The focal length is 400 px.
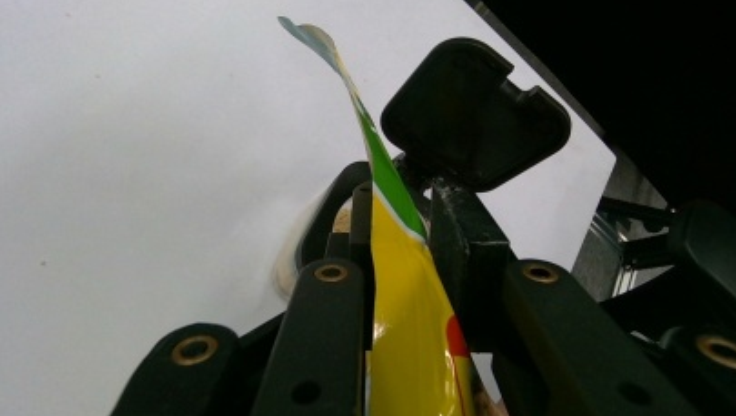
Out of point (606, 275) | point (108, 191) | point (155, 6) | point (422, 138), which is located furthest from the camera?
point (606, 275)

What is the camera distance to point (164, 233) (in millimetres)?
239

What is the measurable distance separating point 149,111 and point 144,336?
0.459ft

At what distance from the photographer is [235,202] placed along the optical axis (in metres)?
0.261

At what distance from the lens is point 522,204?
0.362 metres

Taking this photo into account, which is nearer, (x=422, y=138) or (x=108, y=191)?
(x=422, y=138)

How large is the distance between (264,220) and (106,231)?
9.0cm

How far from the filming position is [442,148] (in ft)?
0.668

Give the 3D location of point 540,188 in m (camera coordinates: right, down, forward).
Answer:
(0.166, -0.019, 0.377)

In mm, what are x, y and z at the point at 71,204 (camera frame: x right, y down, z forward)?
(-168, -2, 224)

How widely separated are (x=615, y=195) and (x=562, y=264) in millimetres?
1223

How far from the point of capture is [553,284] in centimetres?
7.2

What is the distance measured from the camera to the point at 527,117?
0.172 metres

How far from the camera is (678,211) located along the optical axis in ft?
1.148

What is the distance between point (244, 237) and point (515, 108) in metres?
0.179

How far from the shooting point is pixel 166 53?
0.270 m

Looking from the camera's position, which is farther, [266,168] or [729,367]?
[266,168]

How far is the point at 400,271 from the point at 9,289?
0.225 m

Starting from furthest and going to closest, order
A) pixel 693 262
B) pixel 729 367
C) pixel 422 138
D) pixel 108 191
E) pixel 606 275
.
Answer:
pixel 606 275 → pixel 693 262 → pixel 108 191 → pixel 422 138 → pixel 729 367

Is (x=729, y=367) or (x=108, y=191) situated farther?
(x=108, y=191)

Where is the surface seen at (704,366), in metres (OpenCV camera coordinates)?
(0.052, 0.025, 0.061)

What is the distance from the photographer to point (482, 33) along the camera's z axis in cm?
40.7

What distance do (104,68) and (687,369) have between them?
311 mm
